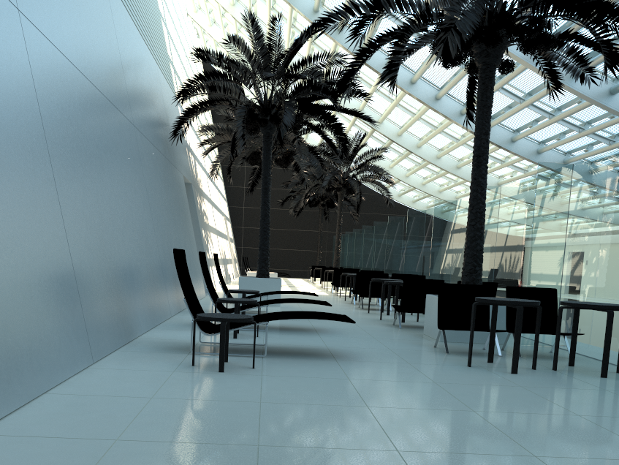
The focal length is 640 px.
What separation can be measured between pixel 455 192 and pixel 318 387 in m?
30.1

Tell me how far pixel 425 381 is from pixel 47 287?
138 inches

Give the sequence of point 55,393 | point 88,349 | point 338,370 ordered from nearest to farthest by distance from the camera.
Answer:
point 55,393 → point 88,349 → point 338,370

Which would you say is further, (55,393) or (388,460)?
(55,393)

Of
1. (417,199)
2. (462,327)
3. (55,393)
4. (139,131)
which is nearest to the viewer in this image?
(55,393)

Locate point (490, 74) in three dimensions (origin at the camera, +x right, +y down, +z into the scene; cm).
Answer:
(266, -228, 1005)

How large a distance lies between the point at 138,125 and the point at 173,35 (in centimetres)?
1233

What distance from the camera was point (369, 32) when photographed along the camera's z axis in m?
20.4

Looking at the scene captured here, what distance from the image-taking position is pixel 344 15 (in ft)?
32.7

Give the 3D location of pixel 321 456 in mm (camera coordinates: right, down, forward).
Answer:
(73, 1243, 3421)

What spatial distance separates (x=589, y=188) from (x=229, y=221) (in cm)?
2991

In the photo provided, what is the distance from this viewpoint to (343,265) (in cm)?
3494

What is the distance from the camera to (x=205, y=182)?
81.8ft

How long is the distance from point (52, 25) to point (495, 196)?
8262 millimetres

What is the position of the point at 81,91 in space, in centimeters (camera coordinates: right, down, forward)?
(-270, -164, 780)

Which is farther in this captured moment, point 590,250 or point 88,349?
point 590,250

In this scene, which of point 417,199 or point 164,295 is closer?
point 164,295

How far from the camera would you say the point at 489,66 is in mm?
10057

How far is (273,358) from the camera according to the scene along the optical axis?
6.89 metres

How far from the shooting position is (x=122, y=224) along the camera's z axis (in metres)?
8.53

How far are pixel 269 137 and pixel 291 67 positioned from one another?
5.46ft

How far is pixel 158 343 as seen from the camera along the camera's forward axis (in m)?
7.62

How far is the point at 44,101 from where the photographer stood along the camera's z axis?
6.24 m
